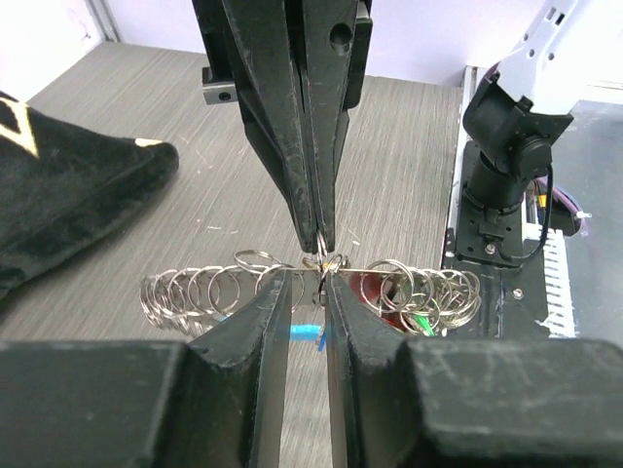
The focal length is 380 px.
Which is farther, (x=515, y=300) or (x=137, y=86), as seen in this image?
(x=137, y=86)

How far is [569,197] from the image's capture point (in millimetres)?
470

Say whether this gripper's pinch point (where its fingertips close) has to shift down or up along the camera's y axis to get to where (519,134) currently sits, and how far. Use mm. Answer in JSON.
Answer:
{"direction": "up", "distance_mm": 110}

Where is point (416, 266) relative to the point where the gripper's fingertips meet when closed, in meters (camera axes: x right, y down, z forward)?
(0.116, 0.017, 0.269)

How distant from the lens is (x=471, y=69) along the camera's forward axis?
65.6cm

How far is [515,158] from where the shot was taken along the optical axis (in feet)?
1.188

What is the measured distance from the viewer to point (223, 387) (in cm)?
4.9

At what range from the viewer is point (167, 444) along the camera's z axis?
0.036 meters

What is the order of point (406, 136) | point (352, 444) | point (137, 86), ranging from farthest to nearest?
point (137, 86)
point (406, 136)
point (352, 444)

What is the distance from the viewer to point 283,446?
0.317 metres

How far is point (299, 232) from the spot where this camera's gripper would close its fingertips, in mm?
20

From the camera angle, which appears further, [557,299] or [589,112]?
[589,112]

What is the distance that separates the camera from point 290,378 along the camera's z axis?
1.149 feet

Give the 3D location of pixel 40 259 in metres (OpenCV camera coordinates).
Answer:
(-0.276, 0.025, 0.384)

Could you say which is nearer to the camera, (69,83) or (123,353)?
(123,353)

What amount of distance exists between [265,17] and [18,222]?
0.361m

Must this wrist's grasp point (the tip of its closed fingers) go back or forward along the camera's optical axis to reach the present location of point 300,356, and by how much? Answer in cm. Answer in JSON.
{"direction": "forward", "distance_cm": 21.4}

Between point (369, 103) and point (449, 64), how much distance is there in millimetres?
187

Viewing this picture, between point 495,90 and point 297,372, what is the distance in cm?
32.4

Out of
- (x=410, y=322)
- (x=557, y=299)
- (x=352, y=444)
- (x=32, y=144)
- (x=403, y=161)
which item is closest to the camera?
(x=352, y=444)

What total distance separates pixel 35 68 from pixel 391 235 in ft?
2.284

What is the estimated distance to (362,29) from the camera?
159 millimetres

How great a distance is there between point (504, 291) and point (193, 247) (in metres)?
0.345

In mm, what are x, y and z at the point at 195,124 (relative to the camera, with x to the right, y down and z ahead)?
(-180, -172, 588)

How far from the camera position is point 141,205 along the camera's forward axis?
1.478 ft

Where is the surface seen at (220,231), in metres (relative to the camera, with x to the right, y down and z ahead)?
(-0.110, -0.005, 0.458)

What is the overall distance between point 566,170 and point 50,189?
1.992 ft
